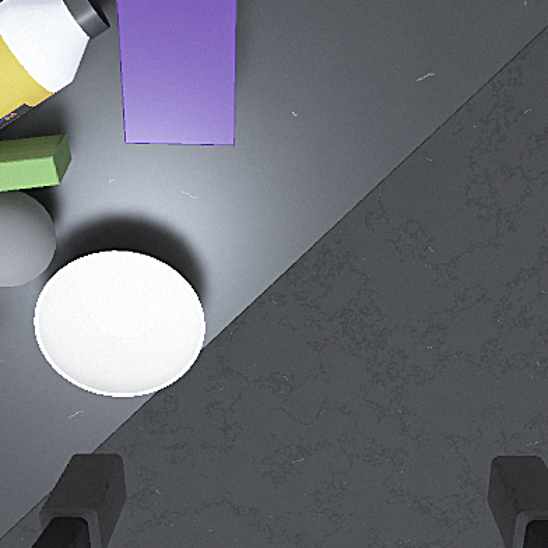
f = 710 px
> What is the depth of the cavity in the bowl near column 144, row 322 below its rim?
About 3.4 centimetres
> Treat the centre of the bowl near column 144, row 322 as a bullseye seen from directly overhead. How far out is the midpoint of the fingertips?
About 18.2 centimetres
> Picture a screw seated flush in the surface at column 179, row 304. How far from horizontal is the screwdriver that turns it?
About 47°
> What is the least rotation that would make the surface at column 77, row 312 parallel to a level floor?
About 38°
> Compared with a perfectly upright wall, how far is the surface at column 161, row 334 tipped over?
About 52°
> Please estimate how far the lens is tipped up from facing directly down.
About 25°
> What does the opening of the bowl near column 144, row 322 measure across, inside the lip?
About 11.7 centimetres
